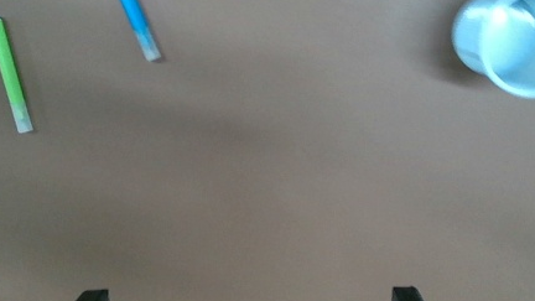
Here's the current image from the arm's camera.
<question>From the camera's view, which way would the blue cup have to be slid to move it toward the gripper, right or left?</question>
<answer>left</answer>
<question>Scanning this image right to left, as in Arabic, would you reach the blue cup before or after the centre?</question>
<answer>before</answer>
